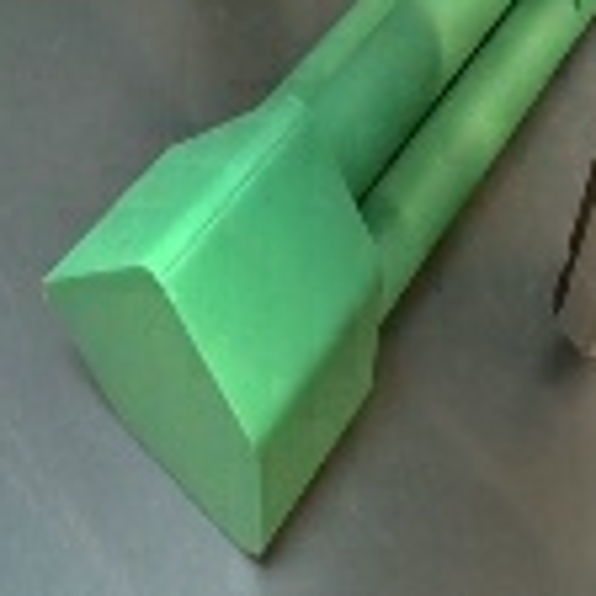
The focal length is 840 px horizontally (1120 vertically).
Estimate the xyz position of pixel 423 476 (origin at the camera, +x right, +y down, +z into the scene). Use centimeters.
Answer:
(1.9, 2.0, 12.4)

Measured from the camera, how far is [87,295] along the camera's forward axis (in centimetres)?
10.8

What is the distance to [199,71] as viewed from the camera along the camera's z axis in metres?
0.159

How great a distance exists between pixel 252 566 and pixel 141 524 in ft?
0.055

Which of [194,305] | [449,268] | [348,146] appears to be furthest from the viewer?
[449,268]

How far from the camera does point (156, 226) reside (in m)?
0.096

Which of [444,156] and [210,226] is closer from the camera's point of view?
[210,226]

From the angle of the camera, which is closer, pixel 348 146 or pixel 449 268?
pixel 348 146

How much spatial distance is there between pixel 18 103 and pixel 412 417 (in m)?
0.084

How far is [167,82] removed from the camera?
15.7cm

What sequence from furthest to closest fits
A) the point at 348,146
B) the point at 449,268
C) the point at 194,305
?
the point at 449,268 → the point at 348,146 → the point at 194,305

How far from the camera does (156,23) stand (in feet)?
0.538

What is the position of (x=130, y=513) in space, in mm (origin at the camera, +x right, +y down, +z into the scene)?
(-24, 23, 122)

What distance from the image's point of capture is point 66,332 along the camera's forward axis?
0.441ft

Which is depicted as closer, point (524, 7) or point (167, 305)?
point (167, 305)

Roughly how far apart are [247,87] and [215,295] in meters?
0.071

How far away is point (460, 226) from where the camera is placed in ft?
0.471

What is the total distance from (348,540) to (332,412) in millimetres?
18

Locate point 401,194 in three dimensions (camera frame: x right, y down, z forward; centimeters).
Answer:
(1.6, -1.2, 12.6)

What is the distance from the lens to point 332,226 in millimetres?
100

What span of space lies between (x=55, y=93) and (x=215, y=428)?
77 mm

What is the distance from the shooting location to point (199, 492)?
0.119 meters

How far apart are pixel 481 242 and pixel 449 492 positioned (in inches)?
1.41
